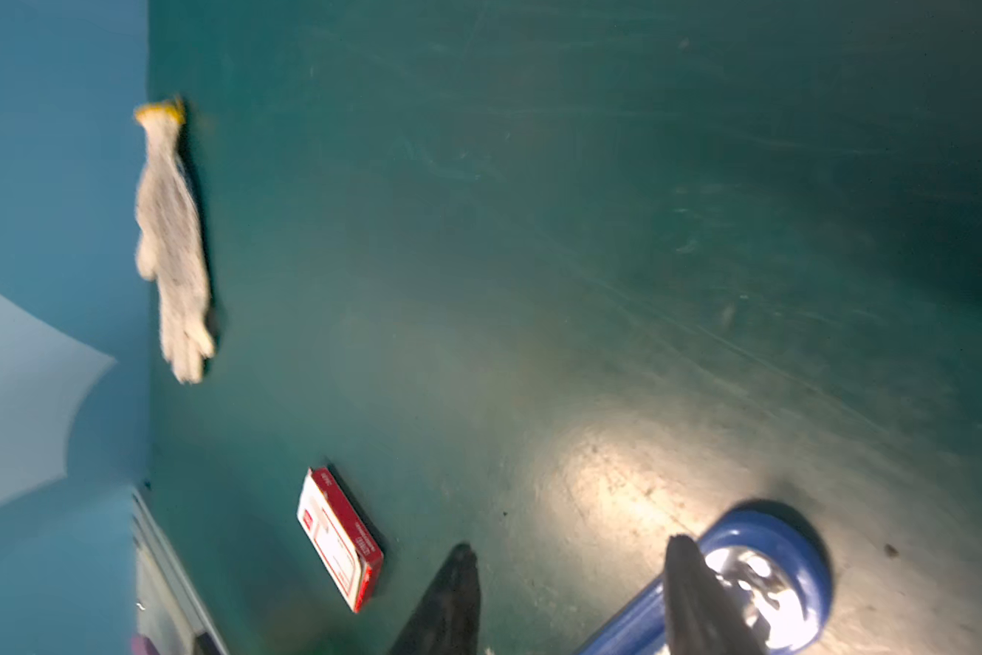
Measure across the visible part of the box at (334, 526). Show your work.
Real span ≈ 7.5 cm
Edge pixels: (306, 478), (371, 590)
Span in pixels = √((371 - 306)² + (590 - 478)²) = 129 px
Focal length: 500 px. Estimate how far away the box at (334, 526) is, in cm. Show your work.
Distance from the camera = focal length × real span / span in pixels = 500 × 7.5 / 129 = 29.1 cm
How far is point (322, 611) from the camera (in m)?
0.335
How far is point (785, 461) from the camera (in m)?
0.146
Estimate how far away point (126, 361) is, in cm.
55.1
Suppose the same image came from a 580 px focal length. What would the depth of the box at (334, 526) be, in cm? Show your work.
Distance from the camera = focal length × real span / span in pixels = 580 × 7.5 / 129 = 33.7 cm
